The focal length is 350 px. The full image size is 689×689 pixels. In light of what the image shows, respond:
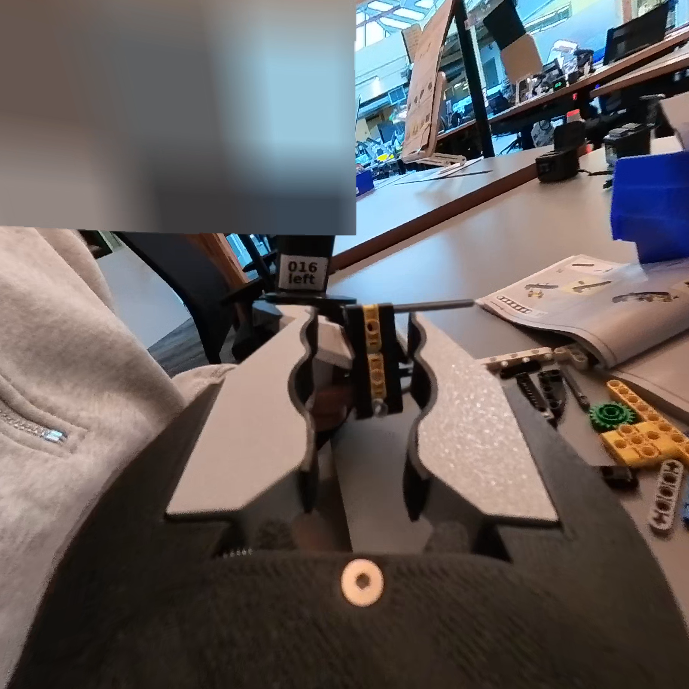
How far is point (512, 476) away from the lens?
0.221ft

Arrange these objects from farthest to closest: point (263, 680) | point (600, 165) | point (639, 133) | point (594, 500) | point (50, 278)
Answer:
point (600, 165), point (639, 133), point (50, 278), point (594, 500), point (263, 680)

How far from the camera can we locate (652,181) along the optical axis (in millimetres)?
254

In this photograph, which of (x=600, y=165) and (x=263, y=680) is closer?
(x=263, y=680)

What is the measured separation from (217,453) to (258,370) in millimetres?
29

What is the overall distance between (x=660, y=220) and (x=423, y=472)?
0.336 meters

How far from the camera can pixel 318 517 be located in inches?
9.24

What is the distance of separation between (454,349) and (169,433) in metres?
0.080

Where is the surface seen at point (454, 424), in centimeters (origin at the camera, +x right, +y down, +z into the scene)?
(2.6, 1.9, 8.0)

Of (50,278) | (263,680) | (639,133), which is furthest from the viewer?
(639,133)

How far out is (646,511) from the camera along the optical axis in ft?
0.494

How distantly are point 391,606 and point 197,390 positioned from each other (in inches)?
11.70

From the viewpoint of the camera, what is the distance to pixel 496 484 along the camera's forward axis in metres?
0.066

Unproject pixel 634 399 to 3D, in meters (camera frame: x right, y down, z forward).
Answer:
(0.171, 0.033, 0.194)

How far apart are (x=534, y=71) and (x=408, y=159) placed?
1.772m

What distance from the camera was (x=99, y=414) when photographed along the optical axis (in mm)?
199

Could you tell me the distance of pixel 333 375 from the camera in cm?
26.3

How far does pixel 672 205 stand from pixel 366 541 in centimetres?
32.9

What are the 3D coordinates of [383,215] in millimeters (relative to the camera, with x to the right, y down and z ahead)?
(119, -382, 1021)

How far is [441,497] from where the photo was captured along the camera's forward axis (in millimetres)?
68

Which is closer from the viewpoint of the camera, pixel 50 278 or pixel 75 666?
pixel 75 666

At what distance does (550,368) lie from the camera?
9.87 inches

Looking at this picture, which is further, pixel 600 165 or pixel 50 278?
pixel 600 165
